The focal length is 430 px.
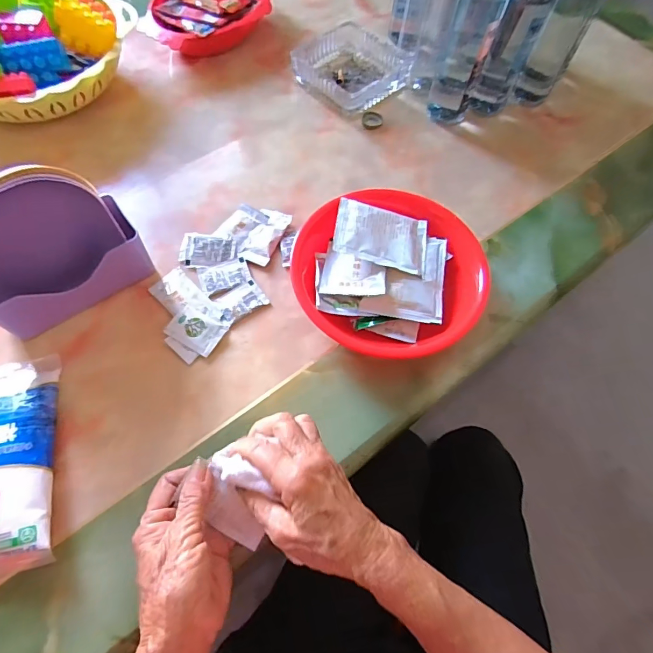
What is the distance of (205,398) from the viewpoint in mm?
391

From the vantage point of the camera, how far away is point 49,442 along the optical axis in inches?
13.99

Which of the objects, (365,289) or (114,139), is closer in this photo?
(365,289)

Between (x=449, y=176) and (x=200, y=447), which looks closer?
(x=200, y=447)

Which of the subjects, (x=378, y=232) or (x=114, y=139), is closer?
(x=378, y=232)

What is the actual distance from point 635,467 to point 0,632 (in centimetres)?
128.1

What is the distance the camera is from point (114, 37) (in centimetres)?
50.6

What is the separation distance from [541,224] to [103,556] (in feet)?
1.80

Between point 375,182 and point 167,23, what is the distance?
35.7cm

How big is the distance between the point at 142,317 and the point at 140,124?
0.28 m

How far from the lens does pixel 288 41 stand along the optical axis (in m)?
0.63

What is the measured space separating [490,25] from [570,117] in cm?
20.8

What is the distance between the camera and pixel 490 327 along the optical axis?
17.32 inches

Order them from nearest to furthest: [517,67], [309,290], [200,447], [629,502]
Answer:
[200,447], [309,290], [517,67], [629,502]

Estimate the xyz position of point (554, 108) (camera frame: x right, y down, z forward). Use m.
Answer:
(0.330, -0.314, 0.617)

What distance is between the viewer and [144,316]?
1.380 feet

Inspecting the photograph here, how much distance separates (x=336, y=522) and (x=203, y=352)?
0.20 m

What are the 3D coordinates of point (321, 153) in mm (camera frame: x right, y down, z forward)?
(-6, -219, 538)

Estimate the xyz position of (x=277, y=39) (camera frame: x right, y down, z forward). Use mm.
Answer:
(-73, -424, 631)

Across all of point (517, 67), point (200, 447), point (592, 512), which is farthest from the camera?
point (592, 512)

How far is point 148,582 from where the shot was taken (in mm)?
272

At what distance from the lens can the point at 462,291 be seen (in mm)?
428

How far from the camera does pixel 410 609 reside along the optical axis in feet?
0.89
